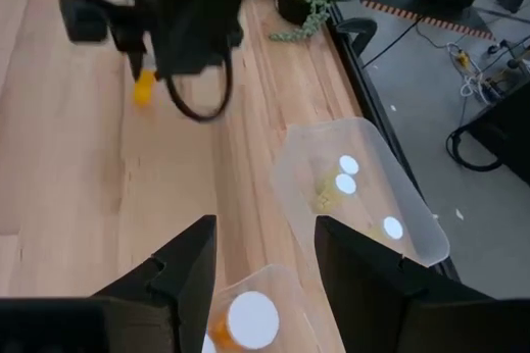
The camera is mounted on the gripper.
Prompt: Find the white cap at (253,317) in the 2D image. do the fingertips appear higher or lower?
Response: higher

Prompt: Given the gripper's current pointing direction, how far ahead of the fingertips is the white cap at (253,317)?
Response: around 120 millimetres

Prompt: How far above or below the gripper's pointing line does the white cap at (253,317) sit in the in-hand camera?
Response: 155 millimetres down

